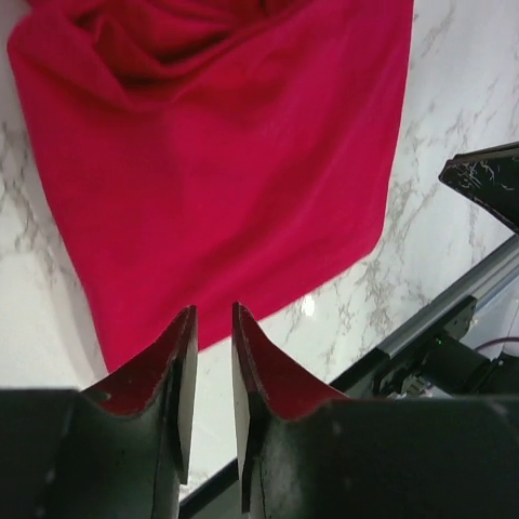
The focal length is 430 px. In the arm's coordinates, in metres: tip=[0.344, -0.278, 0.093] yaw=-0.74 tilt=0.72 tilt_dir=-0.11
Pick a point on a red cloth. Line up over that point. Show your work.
Red cloth: at (214, 135)
Spot straight below the gripper: (126, 244)
Offset right in the picture ≈ 0.045 m
Offset up in the picture ≈ 0.046 m
Picture right, in the arm's axes = (cos(yaw), sin(yaw)) = (cos(-0.74), sin(-0.74)) = (0.738, -0.674)
Picture up, in the arm's axes = (-sin(yaw), cos(yaw)) = (0.674, 0.738)
Move = offset right × picture right + offset up × picture up = 0.045 × (0.738, -0.674) + 0.046 × (0.674, 0.738) = (0.064, 0.004) m
Target = tip + move = (0.344, -0.278) + (0.064, 0.004) = (0.408, -0.274) m
Distance to move = √(0.064² + 0.004²) = 0.064 m
Lined up to begin with (within 0.02 m)? 0.064 ≥ 0.02, so no
